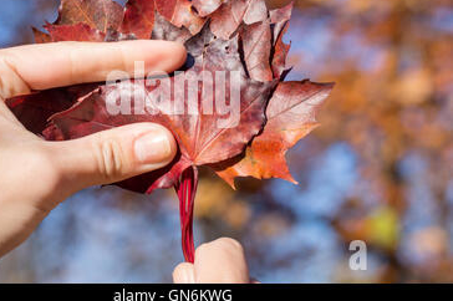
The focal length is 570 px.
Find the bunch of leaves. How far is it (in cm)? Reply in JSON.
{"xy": [207, 50], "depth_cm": 22.7}
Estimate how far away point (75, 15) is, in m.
0.256
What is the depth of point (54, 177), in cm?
24.4
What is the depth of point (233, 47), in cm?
22.4
